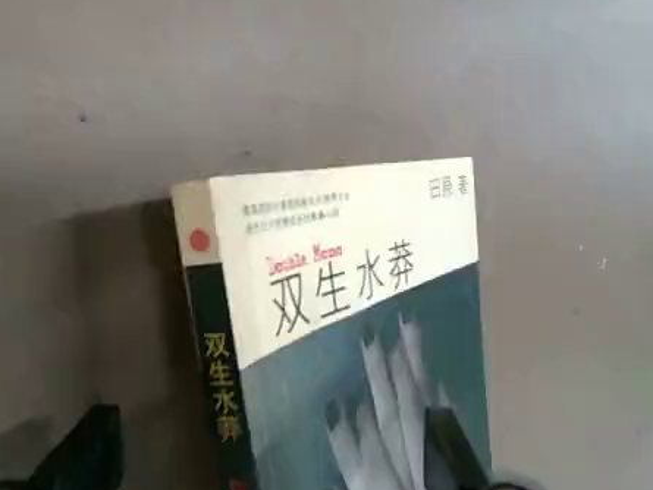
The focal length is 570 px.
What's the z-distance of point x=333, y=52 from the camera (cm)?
Roughly 22 centimetres

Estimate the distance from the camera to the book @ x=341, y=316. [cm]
Roughly 19 centimetres

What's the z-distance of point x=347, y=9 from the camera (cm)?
Roughly 23 centimetres

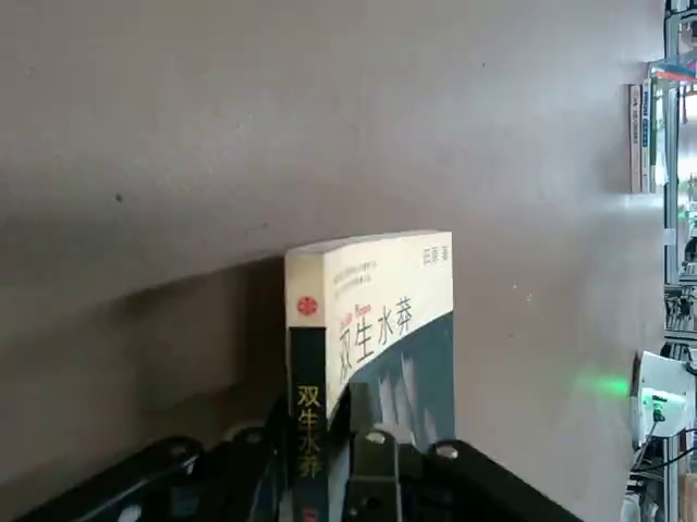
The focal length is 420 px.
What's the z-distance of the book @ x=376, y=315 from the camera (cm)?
Roughly 17 centimetres

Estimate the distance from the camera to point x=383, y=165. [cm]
Roughly 23 centimetres

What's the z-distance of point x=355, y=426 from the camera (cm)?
Roughly 12 centimetres

